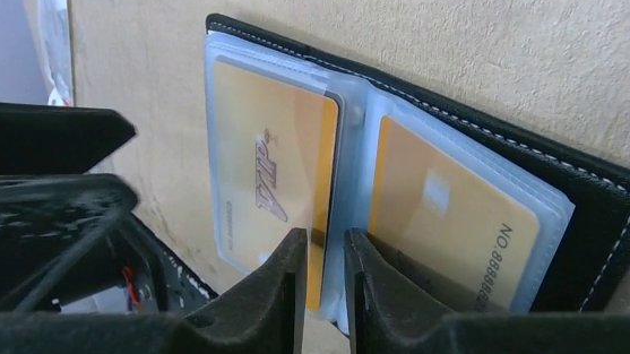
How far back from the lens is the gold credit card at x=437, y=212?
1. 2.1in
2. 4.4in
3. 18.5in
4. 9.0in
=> 2. 4.4in
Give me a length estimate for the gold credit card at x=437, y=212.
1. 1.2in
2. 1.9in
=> 2. 1.9in
